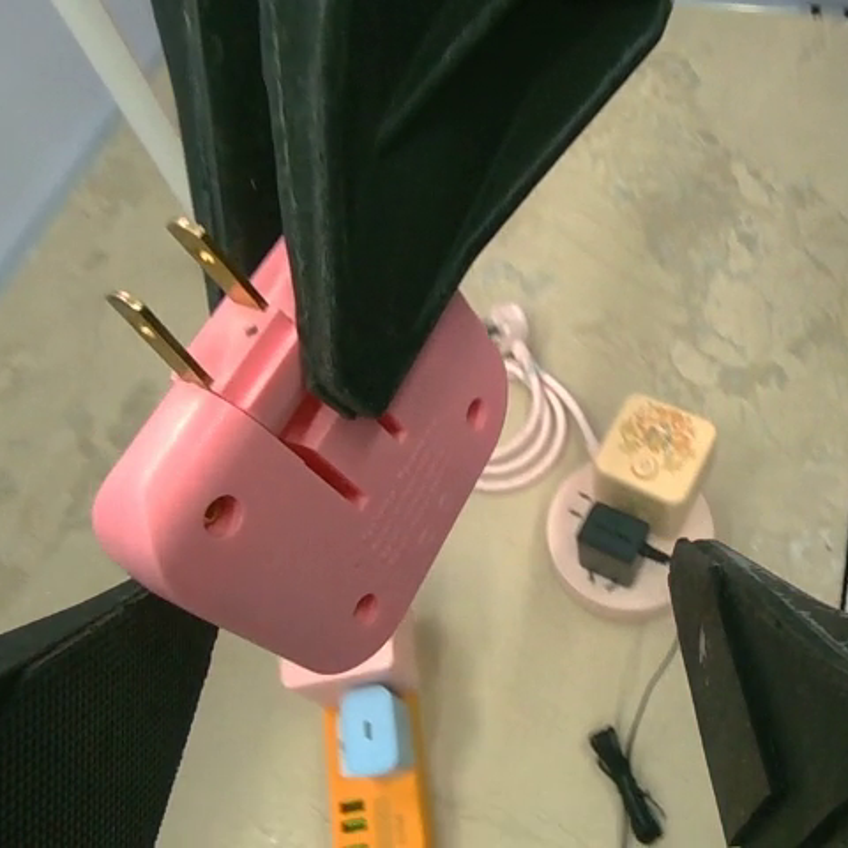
<question>Which direction, left or right, aligns the end effector with the blue block near [375, 746]?</question>
<answer>left</answer>
<question>From the fingertips, how far forward (along the gripper axis) is the blue block near [375, 746]? Use centimeters.</question>
<answer>5.4</answer>
